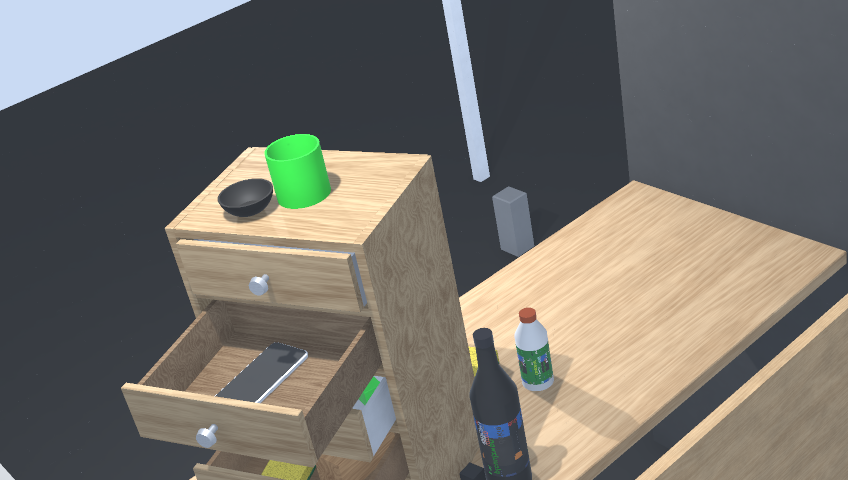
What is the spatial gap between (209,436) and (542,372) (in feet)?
2.410

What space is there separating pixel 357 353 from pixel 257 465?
14.61 inches

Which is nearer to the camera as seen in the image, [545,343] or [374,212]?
[374,212]

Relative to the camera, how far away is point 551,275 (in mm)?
2349

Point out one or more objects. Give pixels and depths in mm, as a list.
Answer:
- bottle (497, 415): 1756 mm
- phone (264, 373): 1650 mm

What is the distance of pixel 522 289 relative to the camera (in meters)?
2.325

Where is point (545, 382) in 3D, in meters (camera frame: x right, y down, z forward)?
(0.218, 0.256, 2.042)

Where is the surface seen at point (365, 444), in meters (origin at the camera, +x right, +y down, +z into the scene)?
(-0.083, 0.289, 1.606)

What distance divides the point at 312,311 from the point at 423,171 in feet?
0.863

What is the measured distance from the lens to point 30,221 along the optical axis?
4.797 meters

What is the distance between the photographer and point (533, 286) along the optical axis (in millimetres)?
2327

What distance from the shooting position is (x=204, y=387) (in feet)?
5.449

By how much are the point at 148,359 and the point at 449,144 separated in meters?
1.596

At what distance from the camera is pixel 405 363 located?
65.24 inches

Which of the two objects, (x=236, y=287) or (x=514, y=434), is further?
(x=514, y=434)

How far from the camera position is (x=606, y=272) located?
7.623 feet

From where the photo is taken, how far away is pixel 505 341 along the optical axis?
2189 mm

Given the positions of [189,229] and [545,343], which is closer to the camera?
[189,229]
